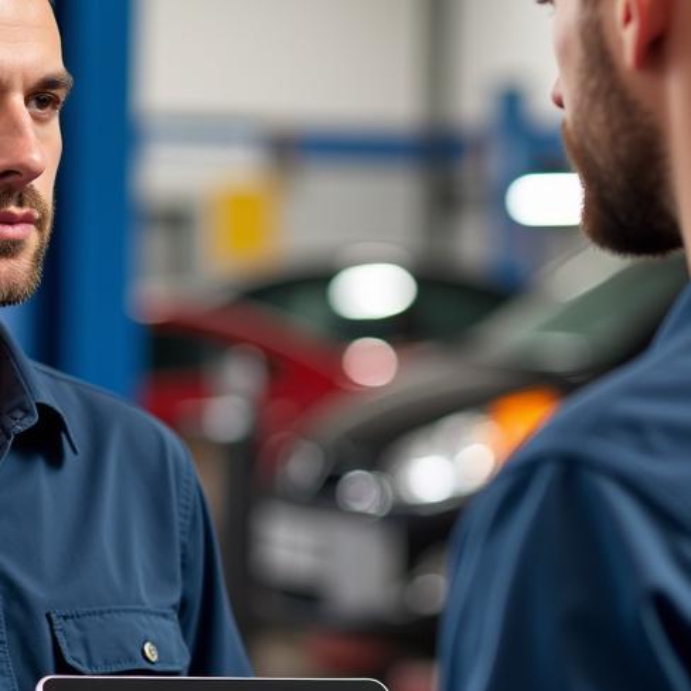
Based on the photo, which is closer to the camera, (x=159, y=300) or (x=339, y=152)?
(x=159, y=300)

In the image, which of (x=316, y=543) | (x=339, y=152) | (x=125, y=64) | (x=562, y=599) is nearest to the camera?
(x=562, y=599)

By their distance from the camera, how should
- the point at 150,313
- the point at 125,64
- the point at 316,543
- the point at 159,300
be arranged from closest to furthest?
1. the point at 125,64
2. the point at 316,543
3. the point at 150,313
4. the point at 159,300

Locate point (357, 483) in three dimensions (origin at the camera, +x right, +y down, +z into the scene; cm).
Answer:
(4, 41, 590)

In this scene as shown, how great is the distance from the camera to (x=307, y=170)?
18.3m

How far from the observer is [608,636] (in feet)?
3.20

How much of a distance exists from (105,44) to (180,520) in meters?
2.07

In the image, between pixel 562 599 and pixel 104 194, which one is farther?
pixel 104 194

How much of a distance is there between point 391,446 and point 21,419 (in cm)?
413

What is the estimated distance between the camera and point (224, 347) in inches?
367

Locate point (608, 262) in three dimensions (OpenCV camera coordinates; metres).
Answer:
(0.89, -0.28, 6.75)

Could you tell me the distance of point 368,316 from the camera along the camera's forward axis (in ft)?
36.7

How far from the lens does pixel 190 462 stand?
1980 mm

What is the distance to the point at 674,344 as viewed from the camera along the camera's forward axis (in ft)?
3.57

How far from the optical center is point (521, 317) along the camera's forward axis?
666 centimetres

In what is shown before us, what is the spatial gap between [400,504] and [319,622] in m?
0.46

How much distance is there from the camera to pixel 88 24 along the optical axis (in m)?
3.80

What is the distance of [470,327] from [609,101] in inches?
391

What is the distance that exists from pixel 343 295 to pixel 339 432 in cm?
530

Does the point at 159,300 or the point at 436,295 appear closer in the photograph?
the point at 436,295

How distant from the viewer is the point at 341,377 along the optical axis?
355 inches

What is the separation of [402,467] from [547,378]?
537 millimetres

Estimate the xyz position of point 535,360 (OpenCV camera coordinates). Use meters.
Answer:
(0.59, 0.05, 6.16)
